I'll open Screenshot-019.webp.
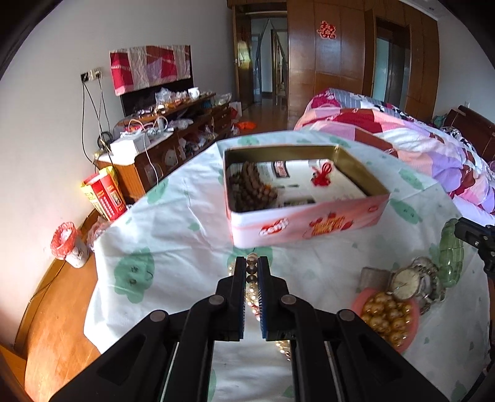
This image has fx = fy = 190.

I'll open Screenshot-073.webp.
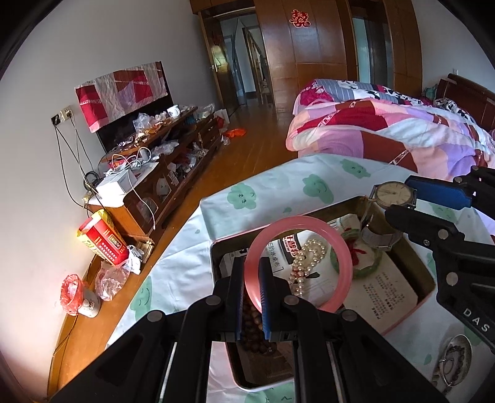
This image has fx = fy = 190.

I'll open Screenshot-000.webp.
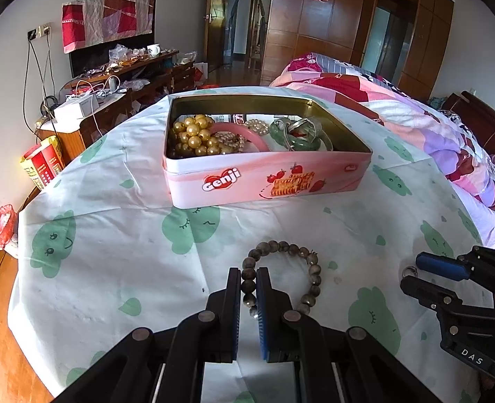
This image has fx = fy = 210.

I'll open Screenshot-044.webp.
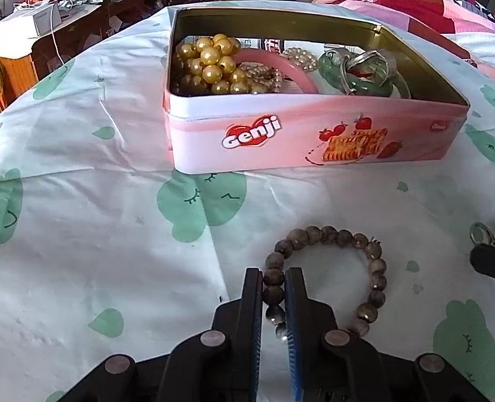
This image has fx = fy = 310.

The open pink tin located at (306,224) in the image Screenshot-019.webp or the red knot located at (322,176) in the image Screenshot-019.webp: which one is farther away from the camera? the red knot
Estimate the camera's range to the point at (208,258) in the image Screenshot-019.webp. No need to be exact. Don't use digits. eighteen centimetres
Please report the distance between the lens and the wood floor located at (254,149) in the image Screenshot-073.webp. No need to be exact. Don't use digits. one hundred eighty-four centimetres
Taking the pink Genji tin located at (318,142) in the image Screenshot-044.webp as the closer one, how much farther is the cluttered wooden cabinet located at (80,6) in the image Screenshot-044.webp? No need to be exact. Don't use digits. seventy-one centimetres
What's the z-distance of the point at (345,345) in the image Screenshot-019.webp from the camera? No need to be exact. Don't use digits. five centimetres
